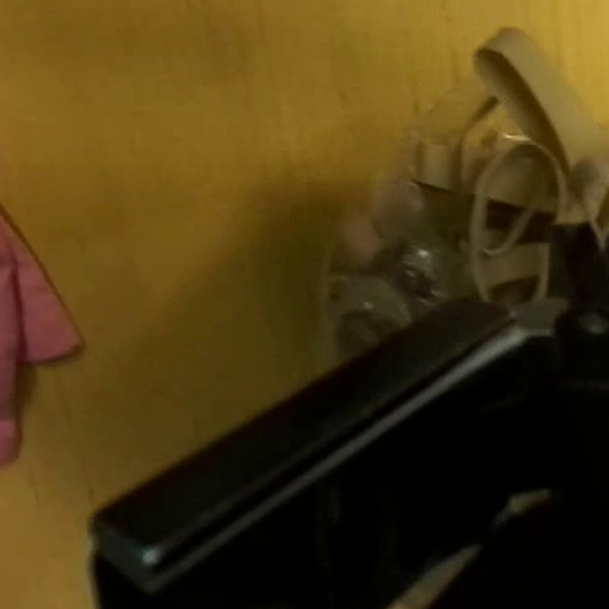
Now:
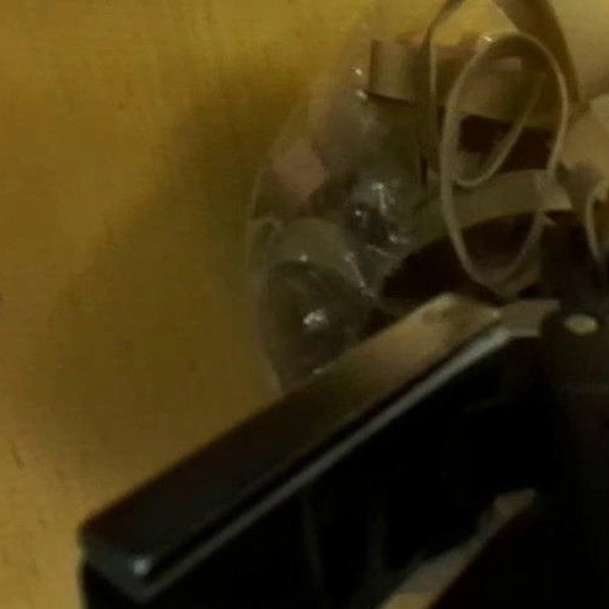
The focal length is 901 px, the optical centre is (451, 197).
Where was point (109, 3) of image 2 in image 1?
[196, 100]
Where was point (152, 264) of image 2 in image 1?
[218, 318]
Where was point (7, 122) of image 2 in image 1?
[104, 196]
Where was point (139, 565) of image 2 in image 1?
on the gripper
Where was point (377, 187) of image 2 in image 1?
[423, 254]
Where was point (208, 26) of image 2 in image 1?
[276, 120]
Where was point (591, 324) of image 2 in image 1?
on the gripper
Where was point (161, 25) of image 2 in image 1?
[238, 119]
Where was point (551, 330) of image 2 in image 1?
on the gripper
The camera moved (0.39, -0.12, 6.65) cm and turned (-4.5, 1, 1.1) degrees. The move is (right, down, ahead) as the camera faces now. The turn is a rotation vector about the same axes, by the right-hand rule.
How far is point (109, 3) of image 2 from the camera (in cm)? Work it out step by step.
Same point in image 1: (196, 100)
Lens distortion: small
Corrected for the turn = (196, 100) rotated by (4.5, -1, -1.1) degrees = (173, 32)
Parallax in x = 173 - 109 = 64 px
Pixels from centre = 173 - 451 = -278 px
Depth = (focal length × move right - pixels from centre × move ahead) / parallax = (901 × 0.39 - (-278) × 6.65) / 64 = (351.39 - (-1848.7)) / 64 = 2200.09 / 64 = 34.4 cm
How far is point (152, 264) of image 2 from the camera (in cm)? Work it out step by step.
Same point in image 1: (218, 318)
Lens distortion: small
Corrected for the turn = (218, 318) rotated by (4.5, -1, -1.1) degrees = (205, 252)
Parallax in x = 205 - 152 = 53 px
Pixels from centre = 205 - 451 = -246 px
Depth = (focal length × move right - pixels from centre × move ahead) / parallax = (901 × 0.39 - (-246) × 6.65) / 53 = (351.39 - (-1635.9)) / 53 = 1987.29 / 53 = 37.5 cm
